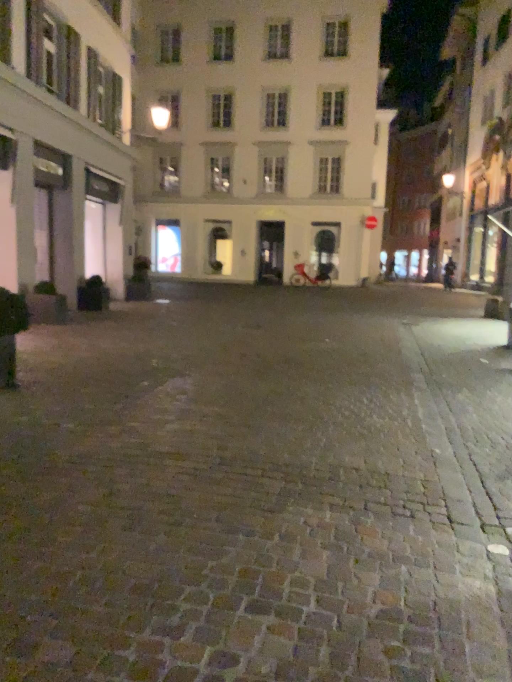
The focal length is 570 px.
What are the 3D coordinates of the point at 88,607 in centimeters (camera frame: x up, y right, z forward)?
(-104, -64, 218)

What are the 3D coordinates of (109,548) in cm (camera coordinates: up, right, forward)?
(-98, -66, 259)

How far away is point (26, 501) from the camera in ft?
10.1

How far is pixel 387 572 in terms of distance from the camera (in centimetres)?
249

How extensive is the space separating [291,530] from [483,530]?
3.29ft

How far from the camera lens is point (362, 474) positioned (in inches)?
141

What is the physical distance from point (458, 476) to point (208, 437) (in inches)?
67.5

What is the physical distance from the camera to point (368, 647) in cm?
203

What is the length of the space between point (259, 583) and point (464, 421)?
3.01 metres

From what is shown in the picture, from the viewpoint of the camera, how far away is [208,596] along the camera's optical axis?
225 centimetres

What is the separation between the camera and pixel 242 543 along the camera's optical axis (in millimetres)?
2674

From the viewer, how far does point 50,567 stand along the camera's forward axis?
2.44 m

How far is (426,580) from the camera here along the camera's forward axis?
2.45m

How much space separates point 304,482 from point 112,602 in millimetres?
1478

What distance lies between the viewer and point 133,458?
145 inches

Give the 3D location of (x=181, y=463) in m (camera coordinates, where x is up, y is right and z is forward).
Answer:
(-0.82, -0.47, 3.62)
